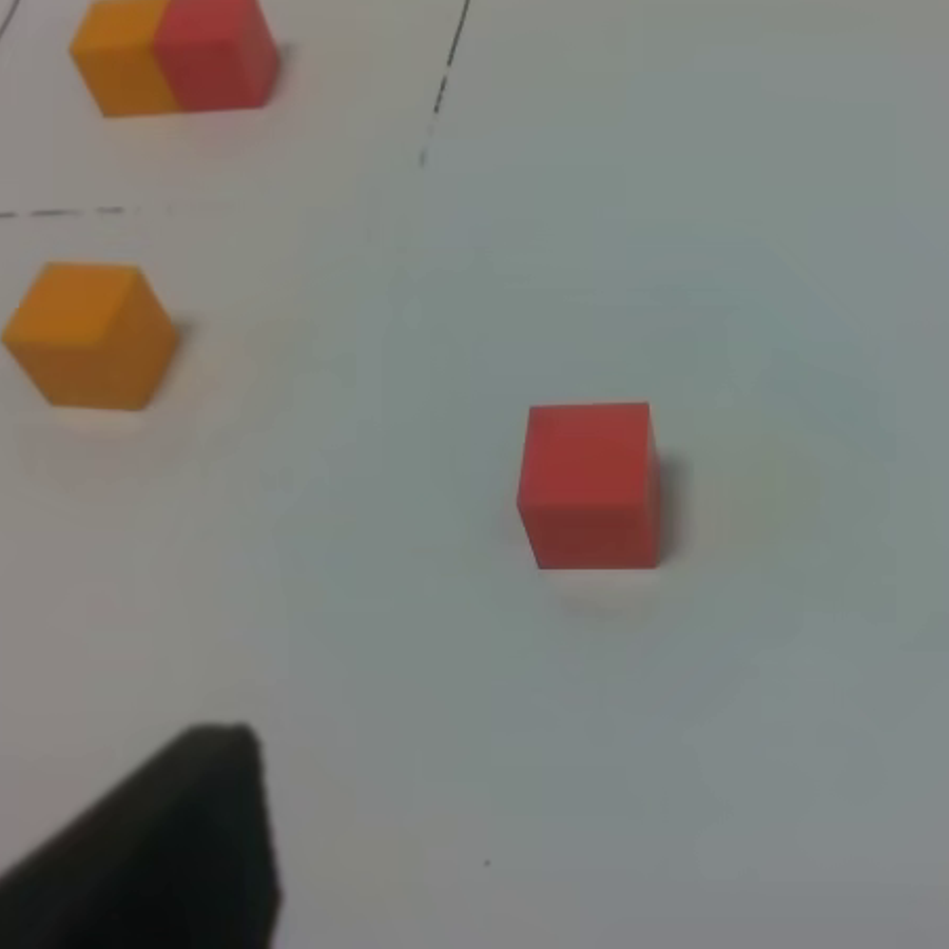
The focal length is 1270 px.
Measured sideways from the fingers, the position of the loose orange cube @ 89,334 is 19.8 centimetres to the left.
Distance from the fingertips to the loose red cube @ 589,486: 27.6 centimetres.
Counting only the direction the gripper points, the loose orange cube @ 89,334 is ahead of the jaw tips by 35.0 centimetres.
